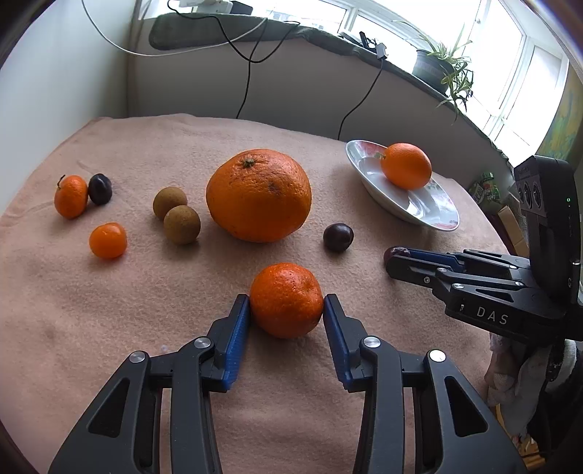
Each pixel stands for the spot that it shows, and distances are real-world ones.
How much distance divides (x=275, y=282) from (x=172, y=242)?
8.3cm

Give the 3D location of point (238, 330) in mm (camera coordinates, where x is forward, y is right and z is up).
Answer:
(88, -21, -37)

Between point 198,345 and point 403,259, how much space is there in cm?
14.8

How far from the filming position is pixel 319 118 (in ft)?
1.429

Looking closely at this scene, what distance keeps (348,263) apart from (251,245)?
0.243 feet

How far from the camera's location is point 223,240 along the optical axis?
15.2 cm

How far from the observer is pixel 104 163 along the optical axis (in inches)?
6.69

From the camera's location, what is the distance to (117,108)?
0.962ft

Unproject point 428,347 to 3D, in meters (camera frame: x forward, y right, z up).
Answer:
(0.132, 0.107, -0.080)

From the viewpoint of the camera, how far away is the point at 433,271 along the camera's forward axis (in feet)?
0.446

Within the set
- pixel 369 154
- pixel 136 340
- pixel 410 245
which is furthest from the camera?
pixel 369 154

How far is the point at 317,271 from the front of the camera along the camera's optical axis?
0.508 feet

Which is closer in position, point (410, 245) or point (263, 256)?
point (263, 256)

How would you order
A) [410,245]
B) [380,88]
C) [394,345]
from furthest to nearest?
1. [380,88]
2. [410,245]
3. [394,345]

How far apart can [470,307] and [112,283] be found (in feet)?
0.676

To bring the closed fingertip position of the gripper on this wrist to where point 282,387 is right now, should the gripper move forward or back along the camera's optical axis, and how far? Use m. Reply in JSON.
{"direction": "back", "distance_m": 0.032}

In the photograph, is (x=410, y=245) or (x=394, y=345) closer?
(x=394, y=345)

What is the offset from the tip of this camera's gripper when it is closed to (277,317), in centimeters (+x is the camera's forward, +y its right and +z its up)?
(-3.1, -0.5, 0.0)

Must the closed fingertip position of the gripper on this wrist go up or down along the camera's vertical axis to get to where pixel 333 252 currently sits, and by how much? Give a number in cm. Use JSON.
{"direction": "up", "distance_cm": 2.7}

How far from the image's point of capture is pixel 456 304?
0.094 m

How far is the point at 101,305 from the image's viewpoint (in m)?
0.094

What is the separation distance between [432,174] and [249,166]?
0.455 metres

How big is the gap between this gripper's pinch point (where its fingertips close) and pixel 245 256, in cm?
4.2

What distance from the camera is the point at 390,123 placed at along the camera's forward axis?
459 millimetres

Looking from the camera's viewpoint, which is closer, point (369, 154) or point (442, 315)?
point (442, 315)

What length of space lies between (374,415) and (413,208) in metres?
0.269

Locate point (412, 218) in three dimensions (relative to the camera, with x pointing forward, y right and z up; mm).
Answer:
(192, 121, 23)
